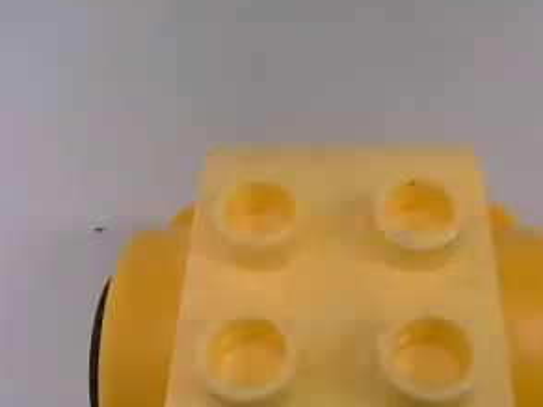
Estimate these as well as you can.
Which is at a greater distance from the camera, pixel 25,272 or pixel 67,41?
[A] pixel 25,272 [B] pixel 67,41
-> B
Which is at a greater distance from the camera, pixel 517,192 or pixel 199,275?
[A] pixel 199,275 [B] pixel 517,192
-> B
Which is at a greater distance from the camera, pixel 370,58 or pixel 510,305?
[A] pixel 370,58 [B] pixel 510,305
-> A
